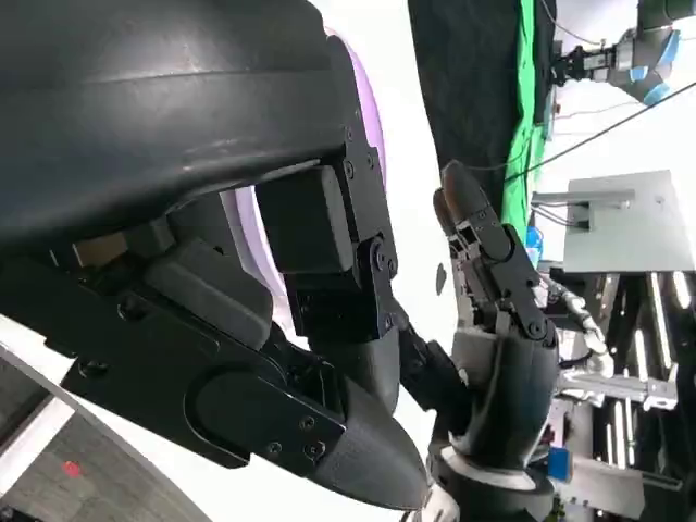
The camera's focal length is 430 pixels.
> what depth is point (502, 371) at
[cm]
18.2 centimetres
> what depth is point (484, 432) at
[cm]
18.9 centimetres
> what depth is point (517, 351) at
[cm]
18.1 centimetres
> what depth is point (495, 384) at
[cm]
18.3 centimetres
